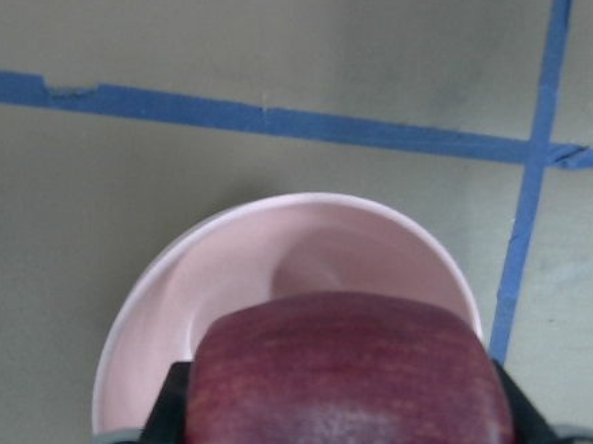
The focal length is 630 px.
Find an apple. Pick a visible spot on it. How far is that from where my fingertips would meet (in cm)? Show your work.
Where the fingertips would meet: at (333, 395), depth ≈ 15.9 cm
Apple: at (350, 432), depth ≈ 11.2 cm
Forward = object depth - fingertip depth = 11.2 - 15.9 = -4.7 cm
Right of the fingertips ≈ 0.0 cm
Down from the fingertips ≈ -0.5 cm
Total distance = √(forward² + right² + down²) = √((-4.7)² + 0.0² + (-0.5)²) = 4.7 cm
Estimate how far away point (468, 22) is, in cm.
23.7
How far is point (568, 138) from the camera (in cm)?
26.1
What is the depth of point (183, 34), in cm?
20.7
